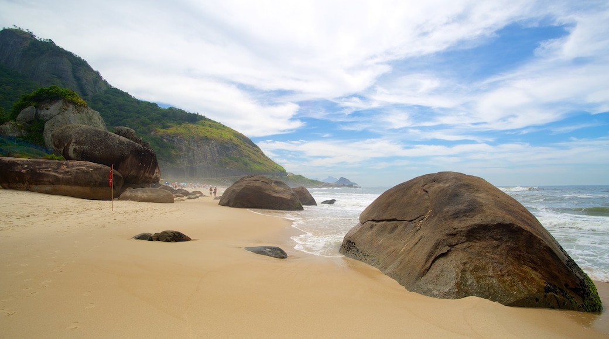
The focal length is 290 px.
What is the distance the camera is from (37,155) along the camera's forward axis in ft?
60.8

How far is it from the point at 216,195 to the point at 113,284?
119 ft

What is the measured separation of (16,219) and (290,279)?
773 centimetres

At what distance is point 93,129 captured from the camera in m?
16.0

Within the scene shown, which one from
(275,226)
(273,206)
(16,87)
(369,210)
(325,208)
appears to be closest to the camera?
(369,210)

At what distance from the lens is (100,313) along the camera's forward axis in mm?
2607

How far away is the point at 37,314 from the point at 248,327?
5.97ft

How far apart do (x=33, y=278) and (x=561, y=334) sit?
565 centimetres

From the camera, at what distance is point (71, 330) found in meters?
2.29

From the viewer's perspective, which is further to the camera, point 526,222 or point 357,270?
point 357,270

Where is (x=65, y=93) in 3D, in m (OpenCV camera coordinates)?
(-19.60, -6.26, 23.69)

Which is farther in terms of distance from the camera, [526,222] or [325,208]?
[325,208]

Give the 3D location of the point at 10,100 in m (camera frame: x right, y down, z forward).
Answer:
(-39.89, -9.41, 39.19)

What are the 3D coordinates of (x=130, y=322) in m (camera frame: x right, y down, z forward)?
(-1.51, 1.33, 2.51)

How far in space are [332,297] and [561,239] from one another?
8.77 metres

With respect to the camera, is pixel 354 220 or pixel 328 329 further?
pixel 354 220

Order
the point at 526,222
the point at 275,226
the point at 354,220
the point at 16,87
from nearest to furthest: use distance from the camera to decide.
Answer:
the point at 526,222, the point at 275,226, the point at 354,220, the point at 16,87

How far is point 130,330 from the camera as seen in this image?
2.38 m

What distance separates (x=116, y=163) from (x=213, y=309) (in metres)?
16.4

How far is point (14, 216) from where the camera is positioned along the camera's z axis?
769 centimetres

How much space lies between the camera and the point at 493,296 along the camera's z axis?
3.54m

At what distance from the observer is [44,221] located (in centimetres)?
736

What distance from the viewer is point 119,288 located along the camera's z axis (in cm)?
322
